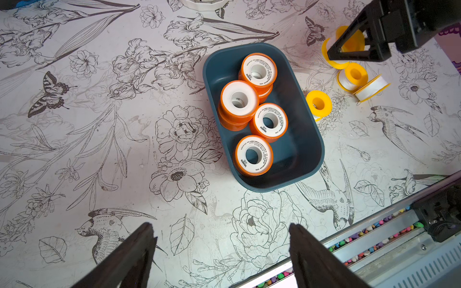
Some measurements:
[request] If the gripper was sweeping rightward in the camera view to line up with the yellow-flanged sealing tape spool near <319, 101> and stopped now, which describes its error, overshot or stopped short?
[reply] stopped short
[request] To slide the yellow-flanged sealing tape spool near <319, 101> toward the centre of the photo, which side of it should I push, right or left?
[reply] right
